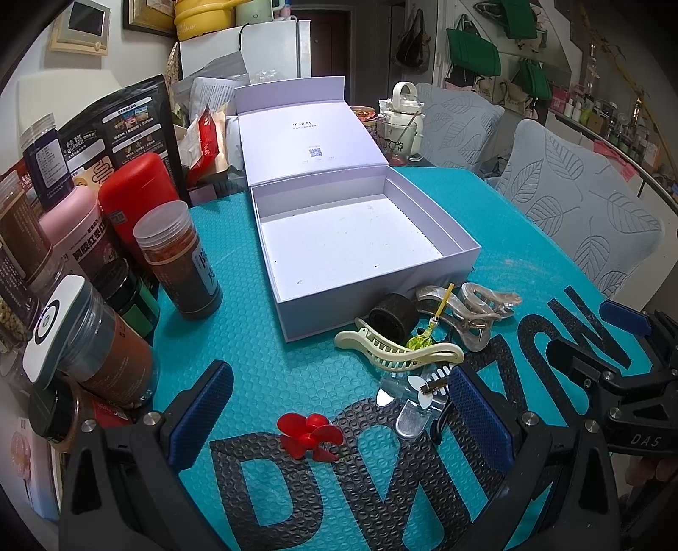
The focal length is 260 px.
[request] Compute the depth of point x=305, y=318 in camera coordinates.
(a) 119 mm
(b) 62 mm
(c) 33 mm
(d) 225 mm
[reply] d
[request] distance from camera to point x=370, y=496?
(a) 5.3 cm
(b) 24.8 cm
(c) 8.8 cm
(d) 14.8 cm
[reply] d
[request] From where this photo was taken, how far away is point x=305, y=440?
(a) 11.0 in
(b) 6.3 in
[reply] b
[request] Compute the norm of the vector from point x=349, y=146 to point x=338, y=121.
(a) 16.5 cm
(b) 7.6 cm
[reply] b
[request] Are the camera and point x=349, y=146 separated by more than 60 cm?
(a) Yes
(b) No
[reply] b
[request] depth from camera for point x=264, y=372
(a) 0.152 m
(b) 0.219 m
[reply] b
